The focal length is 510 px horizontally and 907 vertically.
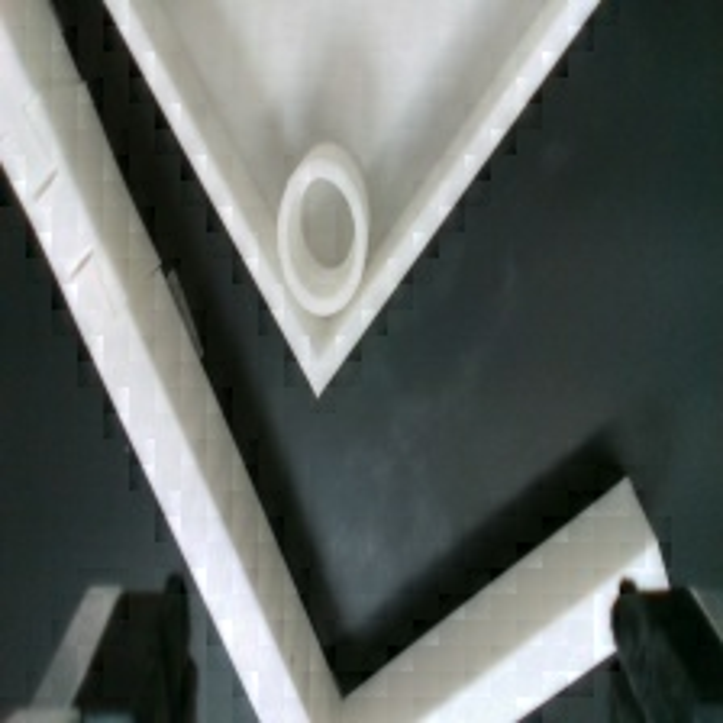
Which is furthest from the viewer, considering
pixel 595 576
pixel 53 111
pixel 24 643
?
pixel 24 643

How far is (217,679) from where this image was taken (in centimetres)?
26.4

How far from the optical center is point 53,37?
197 millimetres

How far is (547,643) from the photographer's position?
0.21m

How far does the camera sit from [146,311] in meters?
0.20

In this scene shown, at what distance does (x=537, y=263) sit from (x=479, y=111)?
0.05 meters

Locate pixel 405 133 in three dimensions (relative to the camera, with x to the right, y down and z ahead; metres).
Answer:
(0.015, -0.050, 0.204)

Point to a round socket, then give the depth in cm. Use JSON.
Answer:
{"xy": [324, 227], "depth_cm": 21.4}

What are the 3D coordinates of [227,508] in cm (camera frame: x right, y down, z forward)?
(-5.9, 3.6, 21.6)

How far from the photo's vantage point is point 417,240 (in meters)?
0.18

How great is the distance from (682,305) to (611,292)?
0.03m

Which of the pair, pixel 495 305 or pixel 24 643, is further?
pixel 24 643

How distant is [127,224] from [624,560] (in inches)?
8.46

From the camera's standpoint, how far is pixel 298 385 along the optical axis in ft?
0.75

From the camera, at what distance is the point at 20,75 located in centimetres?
18.3

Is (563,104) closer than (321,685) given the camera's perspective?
Yes

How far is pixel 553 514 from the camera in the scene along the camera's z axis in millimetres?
235

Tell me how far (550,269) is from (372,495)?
3.80 inches
